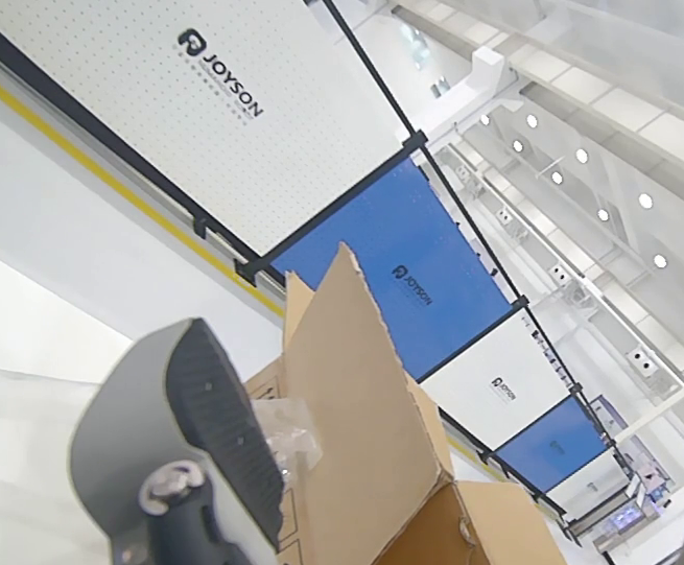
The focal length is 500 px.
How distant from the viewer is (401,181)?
107.09 inches

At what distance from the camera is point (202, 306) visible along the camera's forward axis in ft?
7.28

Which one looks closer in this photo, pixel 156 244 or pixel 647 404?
pixel 156 244

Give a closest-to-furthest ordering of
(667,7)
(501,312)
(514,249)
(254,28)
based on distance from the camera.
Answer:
(254,28), (501,312), (667,7), (514,249)

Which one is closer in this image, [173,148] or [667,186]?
[173,148]

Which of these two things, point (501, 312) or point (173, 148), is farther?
point (501, 312)

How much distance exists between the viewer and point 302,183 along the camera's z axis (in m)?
2.61

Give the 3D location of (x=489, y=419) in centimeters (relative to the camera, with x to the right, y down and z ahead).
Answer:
(124.6, 117.8, 410.4)

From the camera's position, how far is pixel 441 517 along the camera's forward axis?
0.57 m

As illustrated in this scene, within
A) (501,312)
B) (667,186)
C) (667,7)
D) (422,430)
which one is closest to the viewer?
(422,430)

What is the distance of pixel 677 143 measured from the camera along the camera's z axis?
19.964 feet

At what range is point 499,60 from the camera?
26.927 ft

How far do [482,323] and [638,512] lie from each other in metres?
4.14

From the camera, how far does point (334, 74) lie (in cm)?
237.0

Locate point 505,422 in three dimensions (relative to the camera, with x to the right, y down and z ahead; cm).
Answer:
(142.6, 123.8, 418.1)

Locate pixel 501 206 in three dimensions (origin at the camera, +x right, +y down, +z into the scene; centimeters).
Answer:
(262.7, -130.3, 814.8)

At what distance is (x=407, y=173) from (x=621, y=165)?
6132 mm

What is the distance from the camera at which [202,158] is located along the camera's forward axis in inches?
96.51

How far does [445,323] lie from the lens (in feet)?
11.03

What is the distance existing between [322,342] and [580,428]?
467.7 cm

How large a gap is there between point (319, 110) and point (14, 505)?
2278mm

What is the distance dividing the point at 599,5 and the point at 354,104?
621.6cm

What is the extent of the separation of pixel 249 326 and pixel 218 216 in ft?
1.85
